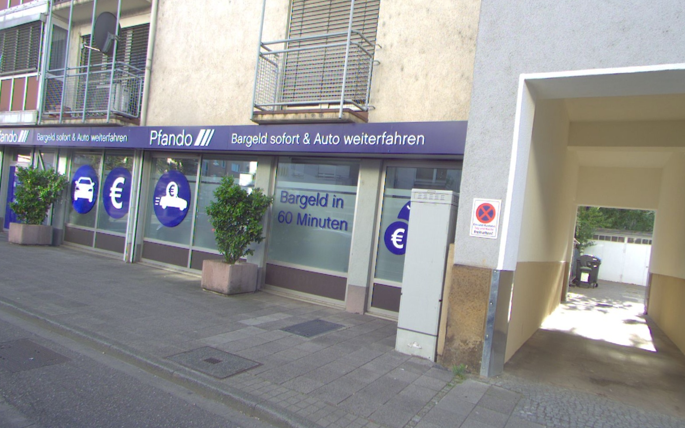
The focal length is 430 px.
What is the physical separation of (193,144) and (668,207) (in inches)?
433

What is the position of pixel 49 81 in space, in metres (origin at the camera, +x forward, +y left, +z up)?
(11.39, 7.19, 3.12)

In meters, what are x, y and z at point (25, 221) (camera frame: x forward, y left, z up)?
(11.31, 7.88, -0.20)

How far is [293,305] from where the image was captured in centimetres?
715

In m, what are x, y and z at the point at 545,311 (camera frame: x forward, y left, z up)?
(8.30, -4.09, -1.89)

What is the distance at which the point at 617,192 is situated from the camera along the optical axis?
12.5m

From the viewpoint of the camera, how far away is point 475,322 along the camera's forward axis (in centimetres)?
443

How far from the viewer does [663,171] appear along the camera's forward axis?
11931 mm

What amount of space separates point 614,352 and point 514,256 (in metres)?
3.36

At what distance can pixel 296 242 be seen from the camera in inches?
337

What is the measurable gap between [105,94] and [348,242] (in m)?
6.91

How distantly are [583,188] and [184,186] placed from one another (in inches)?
452

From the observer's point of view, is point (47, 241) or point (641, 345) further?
point (47, 241)

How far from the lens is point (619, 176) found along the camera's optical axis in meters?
12.6

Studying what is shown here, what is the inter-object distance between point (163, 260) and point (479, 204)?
741cm

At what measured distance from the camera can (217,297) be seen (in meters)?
7.18

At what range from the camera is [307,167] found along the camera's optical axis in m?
9.49

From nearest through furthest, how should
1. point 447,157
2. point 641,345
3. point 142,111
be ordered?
point 447,157 → point 641,345 → point 142,111

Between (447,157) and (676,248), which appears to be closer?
(447,157)

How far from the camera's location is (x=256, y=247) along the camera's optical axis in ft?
26.6

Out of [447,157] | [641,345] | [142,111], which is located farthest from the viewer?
[142,111]

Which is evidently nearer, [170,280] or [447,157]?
[447,157]

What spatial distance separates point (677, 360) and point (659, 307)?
15.6 feet
